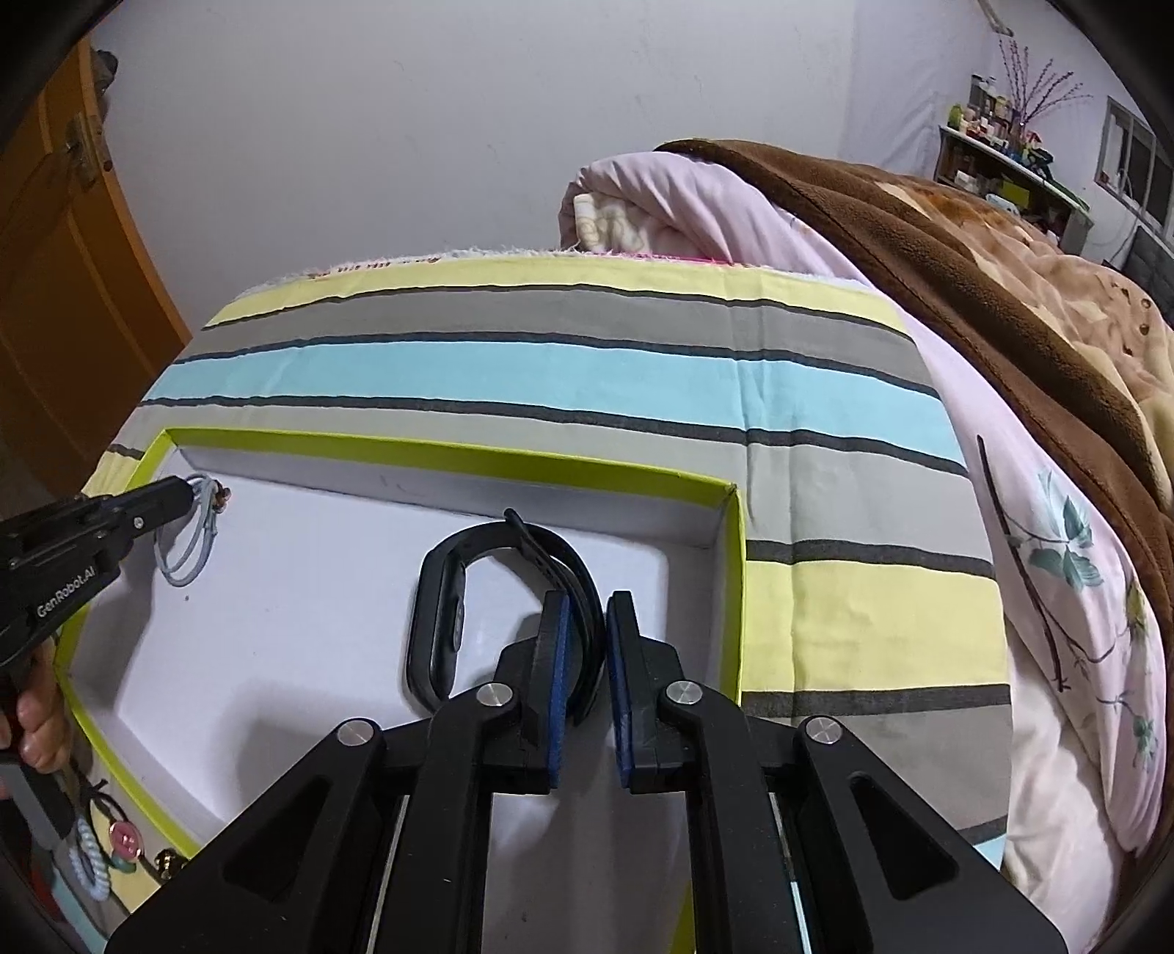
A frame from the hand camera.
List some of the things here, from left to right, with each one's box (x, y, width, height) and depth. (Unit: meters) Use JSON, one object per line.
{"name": "white box with green rim", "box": [58, 429, 687, 521], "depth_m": 0.121}
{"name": "striped tablecloth", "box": [87, 254, 924, 610], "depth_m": 0.124}

